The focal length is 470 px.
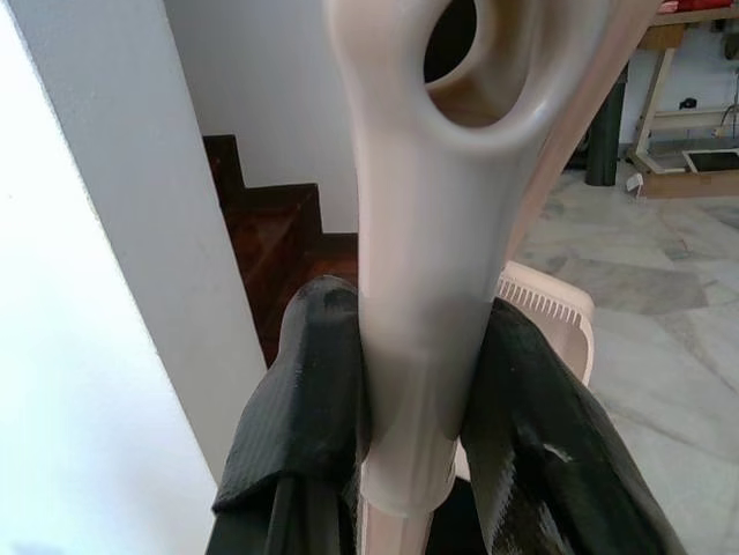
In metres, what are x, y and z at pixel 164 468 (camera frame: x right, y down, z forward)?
(-0.193, 0.179, 0.430)

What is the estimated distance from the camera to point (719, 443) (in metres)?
0.97

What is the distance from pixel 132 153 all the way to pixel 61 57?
7.1cm

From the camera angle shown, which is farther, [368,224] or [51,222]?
[51,222]

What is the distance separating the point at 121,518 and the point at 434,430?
547 mm

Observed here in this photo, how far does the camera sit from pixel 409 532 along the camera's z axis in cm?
10.4

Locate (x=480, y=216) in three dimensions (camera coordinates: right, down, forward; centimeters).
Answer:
(1.4, -0.8, 6.0)

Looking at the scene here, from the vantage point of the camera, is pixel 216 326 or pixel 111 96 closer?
pixel 111 96

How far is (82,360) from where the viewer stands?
364mm

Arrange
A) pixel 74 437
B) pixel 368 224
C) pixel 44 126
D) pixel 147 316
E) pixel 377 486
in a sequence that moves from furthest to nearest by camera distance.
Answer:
1. pixel 74 437
2. pixel 147 316
3. pixel 44 126
4. pixel 377 486
5. pixel 368 224

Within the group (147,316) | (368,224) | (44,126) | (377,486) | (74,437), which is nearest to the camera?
(368,224)

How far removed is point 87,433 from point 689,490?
1.02m

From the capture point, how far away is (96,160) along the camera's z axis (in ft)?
0.95

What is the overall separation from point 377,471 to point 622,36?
8.3 cm

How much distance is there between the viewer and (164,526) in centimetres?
48.9

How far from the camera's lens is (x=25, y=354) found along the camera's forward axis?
0.37 m

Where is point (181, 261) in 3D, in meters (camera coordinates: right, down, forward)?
(-0.157, -0.011, 0.384)

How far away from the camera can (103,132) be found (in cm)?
29.6

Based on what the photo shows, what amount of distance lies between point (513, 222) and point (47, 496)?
60.9 centimetres

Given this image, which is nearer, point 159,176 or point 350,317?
point 350,317

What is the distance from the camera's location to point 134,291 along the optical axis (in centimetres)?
32.7

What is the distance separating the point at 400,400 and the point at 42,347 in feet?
1.28

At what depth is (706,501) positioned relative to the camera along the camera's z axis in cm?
87.3
